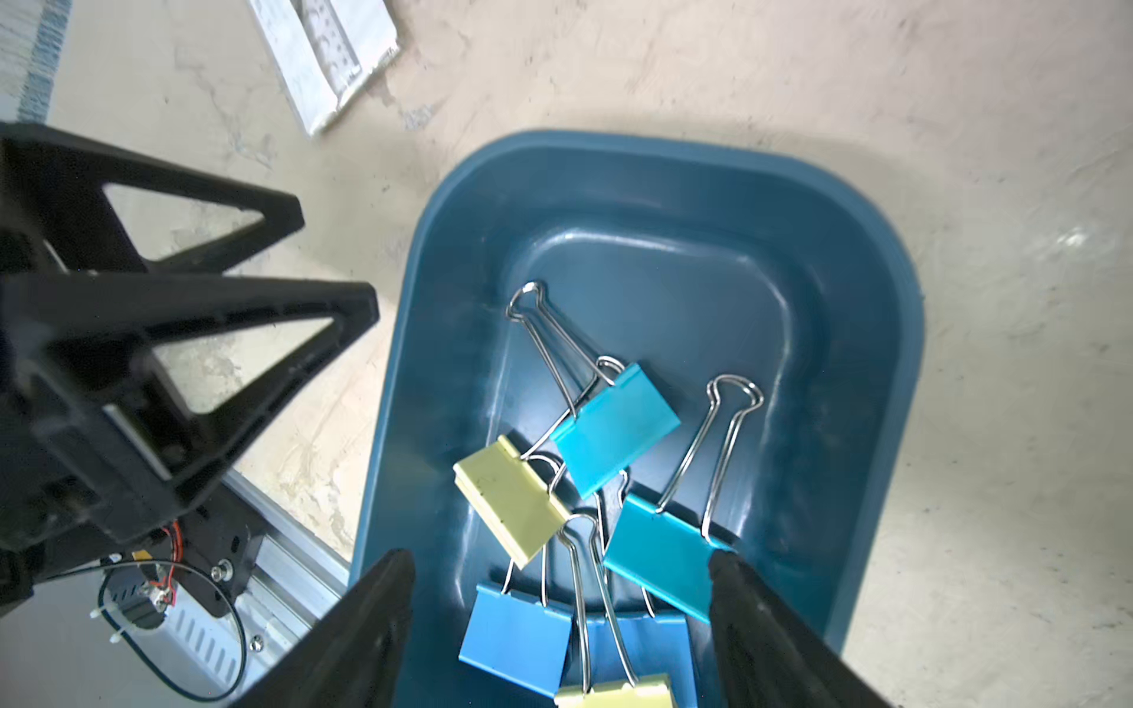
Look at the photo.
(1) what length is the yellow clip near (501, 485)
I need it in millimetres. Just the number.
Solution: 50
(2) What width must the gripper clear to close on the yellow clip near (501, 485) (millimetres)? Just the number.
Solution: 34
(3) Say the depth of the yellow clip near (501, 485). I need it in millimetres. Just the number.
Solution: 187
